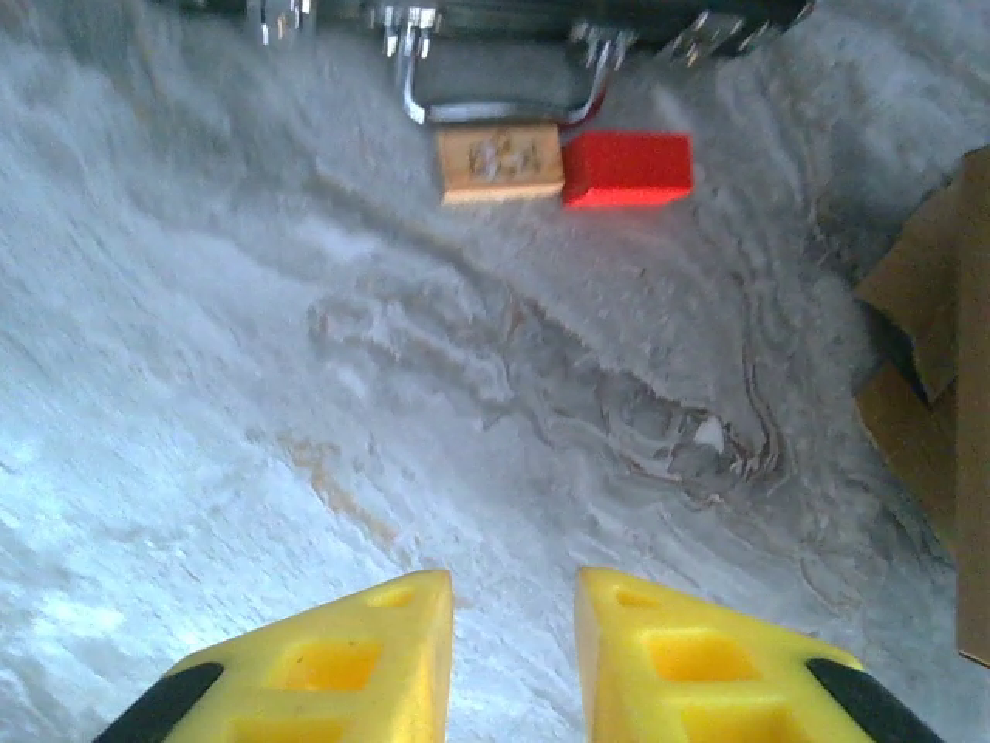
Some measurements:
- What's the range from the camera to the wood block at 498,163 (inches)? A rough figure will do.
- The depth is 11 inches.
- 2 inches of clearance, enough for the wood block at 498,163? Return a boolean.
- True
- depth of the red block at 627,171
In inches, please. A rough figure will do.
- About 11 inches from the camera.
